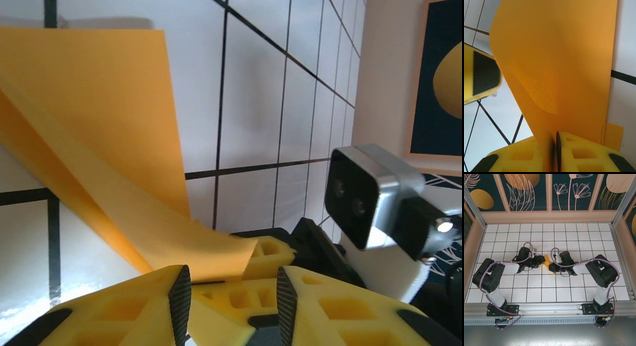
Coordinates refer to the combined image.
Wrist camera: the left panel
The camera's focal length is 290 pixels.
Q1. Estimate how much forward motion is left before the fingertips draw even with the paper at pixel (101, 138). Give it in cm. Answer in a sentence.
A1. The paper at pixel (101, 138) lies ahead of the gripper tips, along the gripper axis, by 3.6 centimetres.

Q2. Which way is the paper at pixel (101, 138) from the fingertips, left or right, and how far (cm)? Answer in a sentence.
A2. Compared with the fingertips, the paper at pixel (101, 138) sits off to the side by 5.1 centimetres left.

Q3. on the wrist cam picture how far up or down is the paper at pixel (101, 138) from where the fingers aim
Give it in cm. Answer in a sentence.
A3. In the gripper frame, the vertical correction needed to align with the paper at pixel (101, 138) is 3.6 centimetres up.

